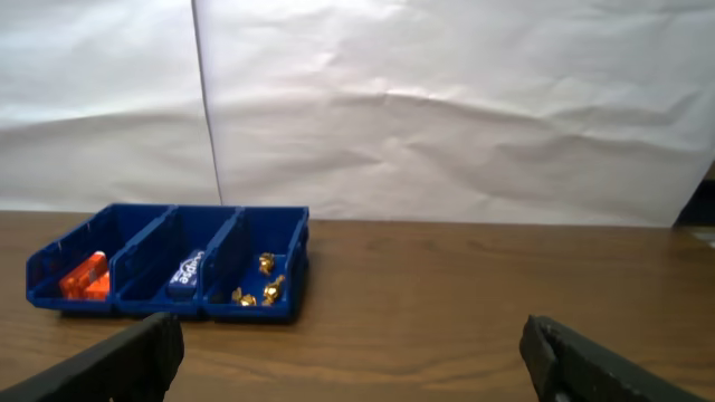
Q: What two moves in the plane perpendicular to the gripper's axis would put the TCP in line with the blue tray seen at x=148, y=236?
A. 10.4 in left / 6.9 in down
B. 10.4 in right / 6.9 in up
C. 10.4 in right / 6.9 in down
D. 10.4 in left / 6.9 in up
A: A
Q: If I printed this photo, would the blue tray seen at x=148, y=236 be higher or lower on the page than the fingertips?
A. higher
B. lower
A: A
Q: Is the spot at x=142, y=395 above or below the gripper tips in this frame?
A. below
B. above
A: A
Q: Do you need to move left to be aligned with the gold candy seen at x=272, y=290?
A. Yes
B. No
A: A
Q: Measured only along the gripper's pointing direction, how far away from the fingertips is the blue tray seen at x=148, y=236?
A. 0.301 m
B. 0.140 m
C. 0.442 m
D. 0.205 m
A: A
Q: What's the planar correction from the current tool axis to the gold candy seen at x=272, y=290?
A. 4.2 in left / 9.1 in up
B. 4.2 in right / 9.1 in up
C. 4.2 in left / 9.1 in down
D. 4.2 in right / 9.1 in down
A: C
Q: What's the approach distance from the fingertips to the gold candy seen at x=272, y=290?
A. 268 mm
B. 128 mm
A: A
